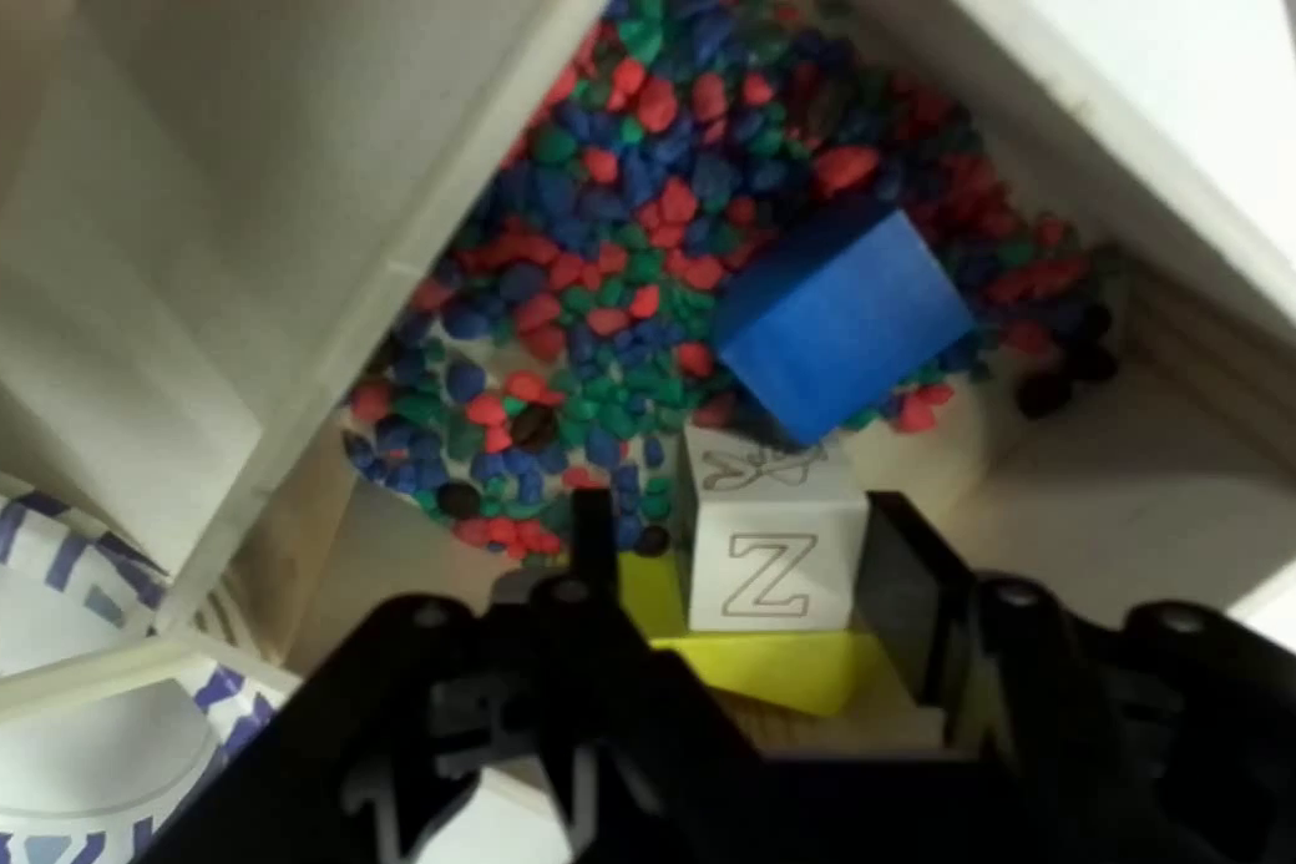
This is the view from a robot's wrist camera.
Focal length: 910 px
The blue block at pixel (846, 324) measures 4 cm across.
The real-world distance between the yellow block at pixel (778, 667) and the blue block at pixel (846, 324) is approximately 6 cm.
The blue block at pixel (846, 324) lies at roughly 15 cm from the camera.
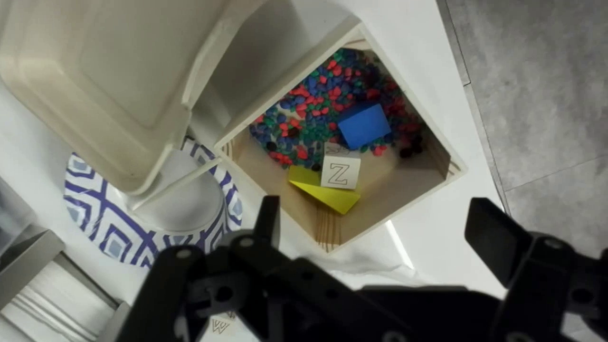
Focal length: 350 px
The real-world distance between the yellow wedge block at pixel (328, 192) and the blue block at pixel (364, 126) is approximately 6 cm.
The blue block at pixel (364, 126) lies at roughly 28 cm from the camera.
